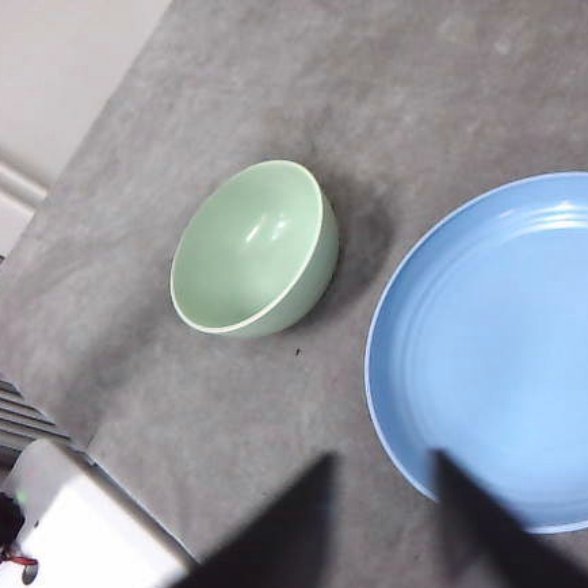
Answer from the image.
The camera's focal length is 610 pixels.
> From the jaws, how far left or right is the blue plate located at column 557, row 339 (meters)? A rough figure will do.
Right: 0.10 m.
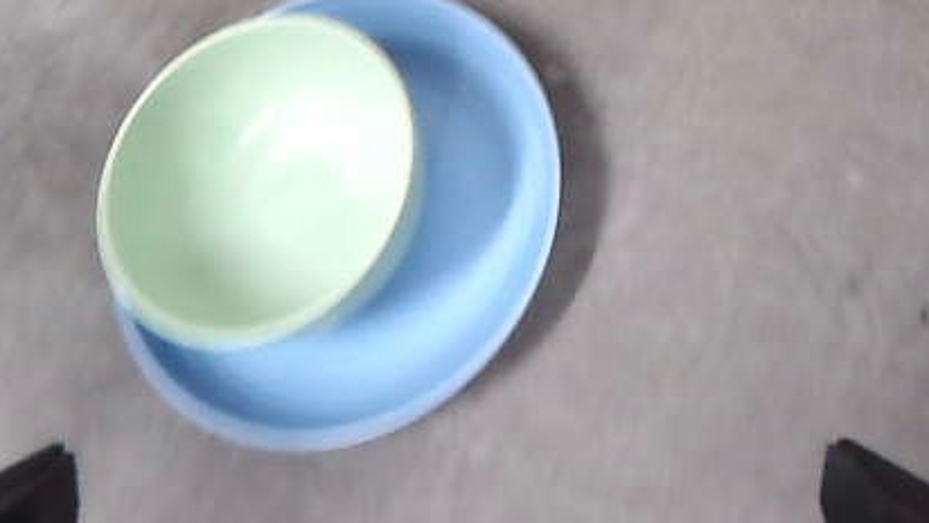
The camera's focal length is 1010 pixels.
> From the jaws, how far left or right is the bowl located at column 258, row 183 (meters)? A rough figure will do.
Left: 0.08 m.
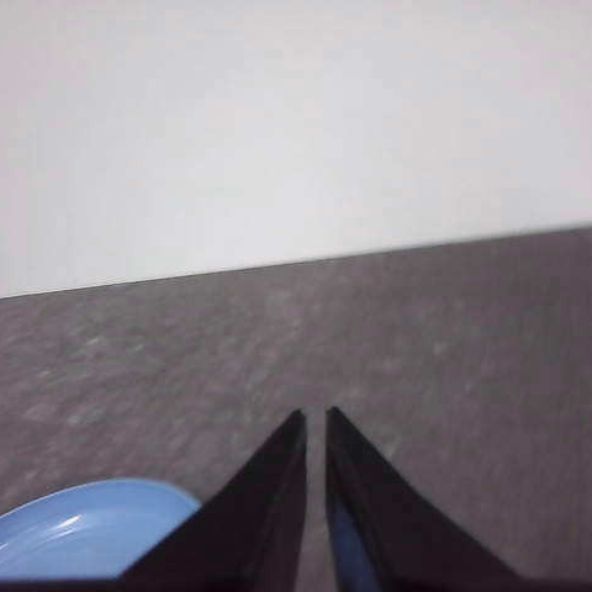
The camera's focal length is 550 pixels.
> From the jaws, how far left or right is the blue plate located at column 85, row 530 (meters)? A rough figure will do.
Left: 0.14 m.
